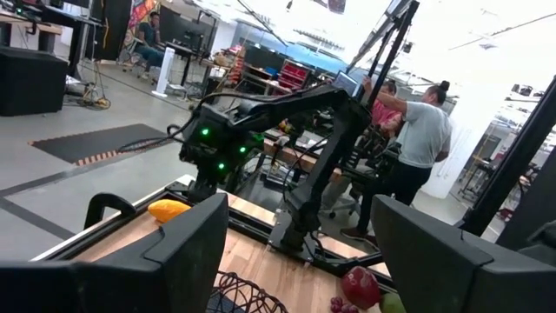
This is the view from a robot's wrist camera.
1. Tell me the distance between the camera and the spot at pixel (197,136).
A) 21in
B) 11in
A) 21in
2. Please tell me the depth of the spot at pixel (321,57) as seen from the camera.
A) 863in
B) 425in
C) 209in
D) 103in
C) 209in
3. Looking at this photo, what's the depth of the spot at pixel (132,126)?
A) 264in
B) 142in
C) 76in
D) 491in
B) 142in
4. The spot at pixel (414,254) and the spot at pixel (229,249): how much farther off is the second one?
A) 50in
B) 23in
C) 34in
B) 23in
